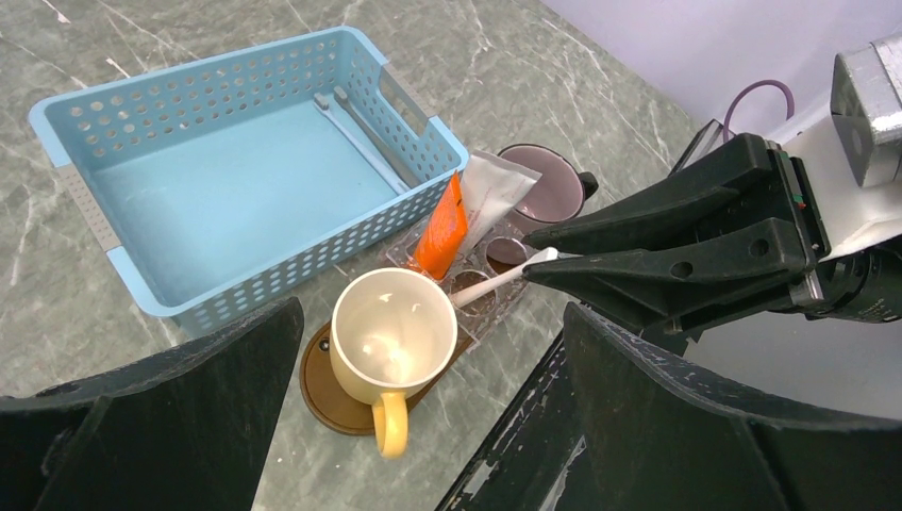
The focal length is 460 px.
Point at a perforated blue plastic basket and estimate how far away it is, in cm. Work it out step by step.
Location: (230, 194)
Edge pixels: (94, 234), (392, 71)
Apparent span = √((392 − 94)² + (234 − 71)²) = 340 px
Real span ≈ 29.7 cm
Depth = focal length × real span / apparent span = 460 × 29.7 / 340 = 40.2 cm
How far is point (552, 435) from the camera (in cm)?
41.9
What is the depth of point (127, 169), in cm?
42.3
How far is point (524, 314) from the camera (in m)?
0.47
